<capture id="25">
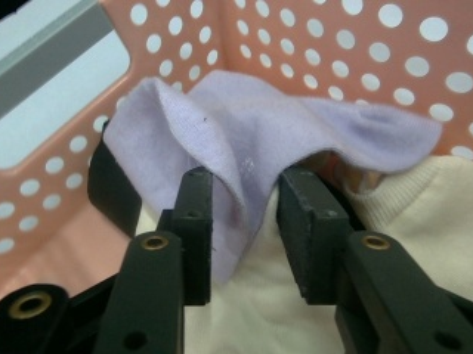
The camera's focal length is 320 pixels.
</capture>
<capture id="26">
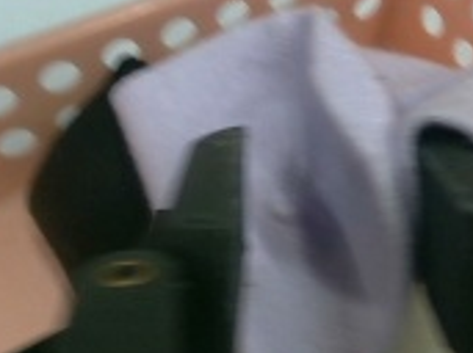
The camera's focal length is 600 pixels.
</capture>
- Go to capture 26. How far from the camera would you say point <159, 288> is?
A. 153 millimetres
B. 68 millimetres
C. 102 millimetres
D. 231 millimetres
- B. 68 millimetres
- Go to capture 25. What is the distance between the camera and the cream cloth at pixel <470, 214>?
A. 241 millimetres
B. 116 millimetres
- B. 116 millimetres
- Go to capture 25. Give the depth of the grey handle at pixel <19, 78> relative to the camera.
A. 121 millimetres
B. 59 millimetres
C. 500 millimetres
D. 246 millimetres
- A. 121 millimetres
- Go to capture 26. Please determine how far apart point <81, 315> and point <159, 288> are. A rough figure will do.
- 9 millimetres
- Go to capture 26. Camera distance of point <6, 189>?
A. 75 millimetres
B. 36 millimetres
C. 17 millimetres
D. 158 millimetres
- D. 158 millimetres
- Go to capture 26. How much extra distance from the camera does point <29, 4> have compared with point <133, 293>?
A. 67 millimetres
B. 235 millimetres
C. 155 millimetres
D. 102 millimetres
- C. 155 millimetres
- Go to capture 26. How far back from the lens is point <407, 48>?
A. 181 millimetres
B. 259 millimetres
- A. 181 millimetres
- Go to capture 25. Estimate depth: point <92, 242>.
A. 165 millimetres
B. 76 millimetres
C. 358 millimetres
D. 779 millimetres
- A. 165 millimetres
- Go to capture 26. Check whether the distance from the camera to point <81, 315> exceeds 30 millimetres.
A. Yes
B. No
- A. Yes
